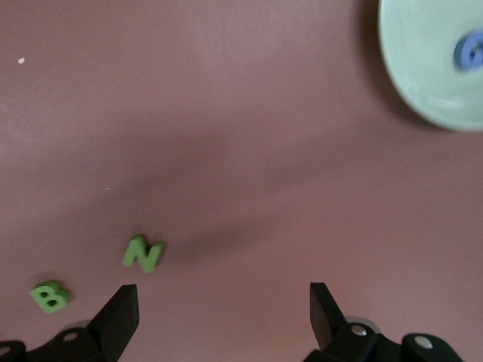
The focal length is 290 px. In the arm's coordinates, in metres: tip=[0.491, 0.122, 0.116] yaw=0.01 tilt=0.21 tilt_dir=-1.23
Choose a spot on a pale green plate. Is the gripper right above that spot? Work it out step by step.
Pale green plate: pixel (419, 30)
Going straight down, the gripper lands at: (221, 205)
Offset right in the picture: about 0.169 m
Offset up in the picture: about 0.151 m
Picture right, in the arm's axes = (cos(yaw), sin(yaw)) = (cos(0.01), sin(0.01)) = (1.000, 0.010)
Picture up, in the arm's axes = (-sin(yaw), cos(yaw)) = (-0.010, 1.000)
Move = offset right * picture right + offset up * picture up = 0.169 * (1.000, 0.010) + 0.151 * (-0.010, 1.000) = (0.167, 0.153) m
New position = tip + move = (0.491, 0.122) + (0.167, 0.153) = (0.658, 0.275) m
Distance to move = sqrt(0.167^2 + 0.153^2) = 0.226 m
Lined up (within 0.02 m)? 0.226 >= 0.02, so no
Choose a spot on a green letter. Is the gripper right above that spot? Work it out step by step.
Green letter: pixel (138, 250)
Going straight down, the gripper lands at: (221, 205)
Offset right in the picture: about -0.081 m
Offset up in the picture: about -0.042 m
Picture right, in the arm's axes = (cos(yaw), sin(yaw)) = (cos(0.01), sin(0.01)) = (1.000, 0.010)
Picture up, in the arm's axes = (-sin(yaw), cos(yaw)) = (-0.010, 1.000)
Move = offset right * picture right + offset up * picture up = -0.081 * (1.000, 0.010) + (-0.042) * (-0.010, 1.000) = (-0.081, -0.043) m
New position = tip + move = (0.491, 0.122) + (-0.081, -0.043) = (0.410, 0.079) m
Distance to move = sqrt((-0.081)^2 + (-0.043)^2) = 0.092 m
Lined up (within 0.02 m)? 0.092 >= 0.02, so no
